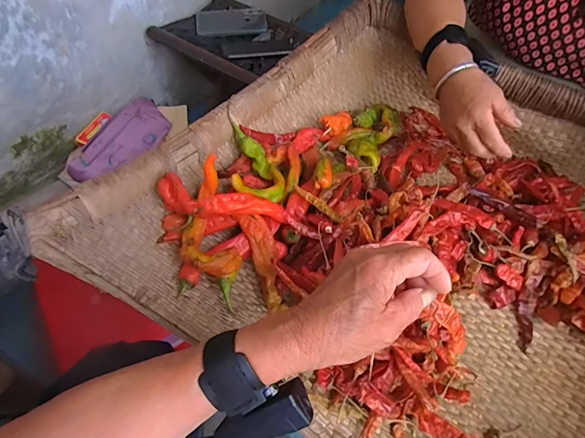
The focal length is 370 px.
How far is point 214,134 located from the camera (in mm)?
475

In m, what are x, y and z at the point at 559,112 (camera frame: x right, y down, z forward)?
(0.395, -0.158, 0.553)

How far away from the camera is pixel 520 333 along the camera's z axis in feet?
1.403

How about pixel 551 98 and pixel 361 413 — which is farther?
pixel 551 98

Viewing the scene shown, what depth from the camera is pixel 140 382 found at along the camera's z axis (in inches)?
9.77

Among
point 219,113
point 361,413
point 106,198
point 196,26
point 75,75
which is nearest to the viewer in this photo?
point 361,413

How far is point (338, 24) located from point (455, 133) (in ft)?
0.817

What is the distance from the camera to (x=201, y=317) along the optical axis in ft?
1.305

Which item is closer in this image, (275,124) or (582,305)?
(582,305)

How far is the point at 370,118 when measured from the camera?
0.600m

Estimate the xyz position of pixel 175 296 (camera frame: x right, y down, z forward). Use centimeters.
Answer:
(-12.6, 8.4, 40.5)

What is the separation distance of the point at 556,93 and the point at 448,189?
22.7 cm

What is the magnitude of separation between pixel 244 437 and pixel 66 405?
0.400ft

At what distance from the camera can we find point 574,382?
0.394m

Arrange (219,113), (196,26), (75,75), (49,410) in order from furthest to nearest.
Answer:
(196,26), (75,75), (219,113), (49,410)

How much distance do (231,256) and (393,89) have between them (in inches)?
17.86

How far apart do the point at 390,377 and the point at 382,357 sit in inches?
1.03

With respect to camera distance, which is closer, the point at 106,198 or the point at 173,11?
the point at 106,198

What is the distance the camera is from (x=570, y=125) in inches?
22.30

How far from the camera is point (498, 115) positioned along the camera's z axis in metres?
0.469

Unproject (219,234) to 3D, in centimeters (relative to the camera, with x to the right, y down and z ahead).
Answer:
(-9.1, 1.9, 46.8)

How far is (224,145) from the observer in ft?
1.612

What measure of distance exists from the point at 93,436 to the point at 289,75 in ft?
1.544
